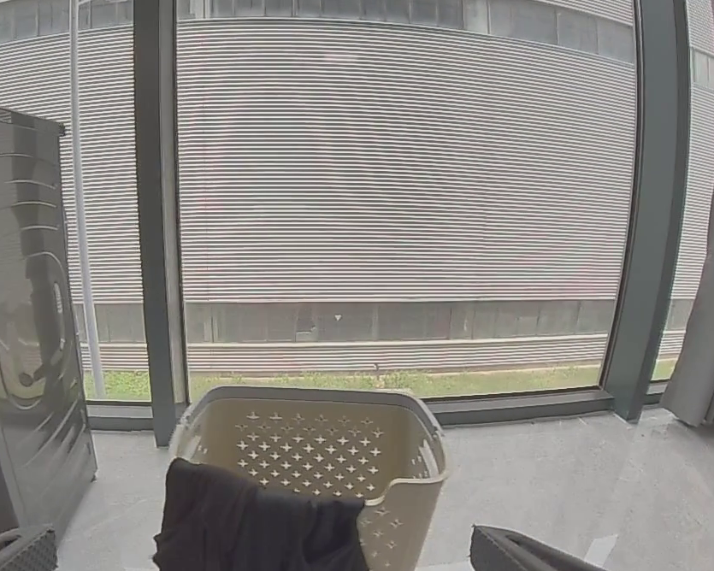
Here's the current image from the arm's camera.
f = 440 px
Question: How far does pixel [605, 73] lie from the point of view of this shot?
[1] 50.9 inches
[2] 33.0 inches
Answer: 1

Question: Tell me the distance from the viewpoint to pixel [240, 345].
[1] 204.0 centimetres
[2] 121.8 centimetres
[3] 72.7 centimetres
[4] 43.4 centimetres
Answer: 2

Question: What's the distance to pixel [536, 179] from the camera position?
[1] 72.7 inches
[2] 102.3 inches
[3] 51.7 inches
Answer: 3

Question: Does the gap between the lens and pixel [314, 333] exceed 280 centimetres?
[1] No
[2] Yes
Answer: 1

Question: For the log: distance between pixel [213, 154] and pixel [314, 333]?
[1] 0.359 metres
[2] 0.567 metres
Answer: 2

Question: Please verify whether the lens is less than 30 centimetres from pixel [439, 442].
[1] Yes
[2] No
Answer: 2

